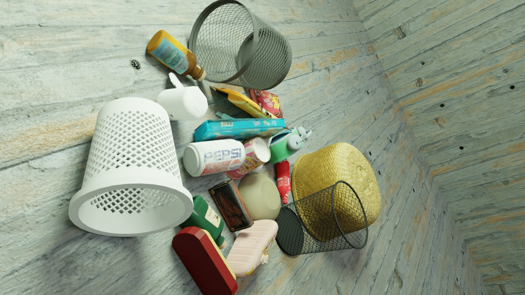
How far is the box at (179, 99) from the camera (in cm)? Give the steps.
Opposite edges: (162, 91), (204, 114)
Physical span: about 11.5 cm
Span in the image = sqrt((204 - 162)^2 + (114 - 91)^2) = 48 px
Focal length: about 380 px
Distance from the camera = focal length * physical span / span in the image = 380 * 11.5 / 48 = 91.0 cm
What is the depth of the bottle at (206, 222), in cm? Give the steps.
Opposite edges: (182, 223), (224, 246)
Physical span: about 10.6 cm
Span in the image = sqrt((224 - 182)^2 + (246 - 223)^2) = 48 px
Distance from the camera = focal length * physical span / span in the image = 380 * 10.6 / 48 = 83.9 cm
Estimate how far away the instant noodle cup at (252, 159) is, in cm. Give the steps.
Opposite edges: (224, 172), (268, 145)
Physical span: about 13.6 cm
Span in the image = sqrt((268 - 224)^2 + (172 - 145)^2) = 52 px
Distance from the camera = focal length * physical span / span in the image = 380 * 13.6 / 52 = 99.4 cm
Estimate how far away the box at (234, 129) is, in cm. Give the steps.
Opposite edges: (194, 131), (286, 128)
Physical span: about 23.4 cm
Span in the image = sqrt((286 - 194)^2 + (131 - 128)^2) = 92 px
Distance from the camera = focal length * physical span / span in the image = 380 * 23.4 / 92 = 96.7 cm
